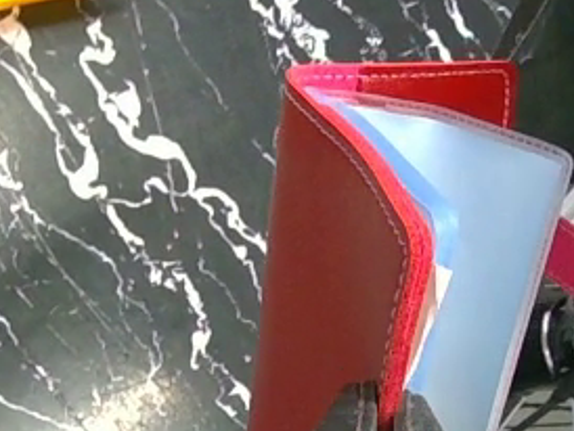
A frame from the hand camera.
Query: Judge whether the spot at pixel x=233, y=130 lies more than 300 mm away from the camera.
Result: yes
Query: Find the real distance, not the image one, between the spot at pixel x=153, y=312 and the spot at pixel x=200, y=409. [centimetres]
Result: 5.6 cm
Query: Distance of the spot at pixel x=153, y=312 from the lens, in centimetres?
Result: 43.2 cm
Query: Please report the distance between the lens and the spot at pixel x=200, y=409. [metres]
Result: 0.434 m
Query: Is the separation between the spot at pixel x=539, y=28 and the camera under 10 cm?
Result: no
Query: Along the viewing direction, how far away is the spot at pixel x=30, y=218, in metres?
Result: 0.410 m
